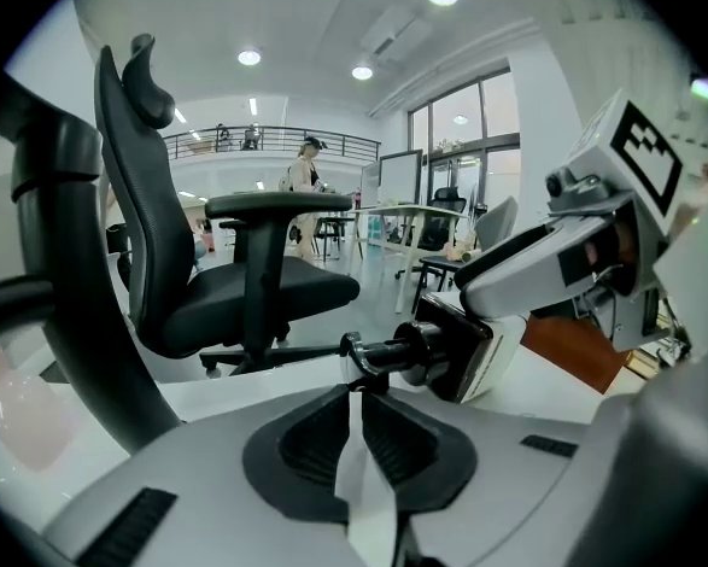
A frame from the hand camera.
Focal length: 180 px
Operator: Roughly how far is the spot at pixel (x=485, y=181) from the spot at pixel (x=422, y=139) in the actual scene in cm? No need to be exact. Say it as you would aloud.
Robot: two hundred thirty-nine centimetres
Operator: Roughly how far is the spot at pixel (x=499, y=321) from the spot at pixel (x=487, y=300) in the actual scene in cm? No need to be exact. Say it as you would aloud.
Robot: two centimetres
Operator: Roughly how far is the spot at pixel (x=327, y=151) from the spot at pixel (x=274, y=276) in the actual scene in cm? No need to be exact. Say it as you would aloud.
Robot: six hundred centimetres
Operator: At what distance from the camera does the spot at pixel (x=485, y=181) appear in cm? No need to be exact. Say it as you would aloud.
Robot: three hundred eleven centimetres
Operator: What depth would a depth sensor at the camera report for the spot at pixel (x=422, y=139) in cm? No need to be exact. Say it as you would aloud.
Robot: four hundred twenty-eight centimetres
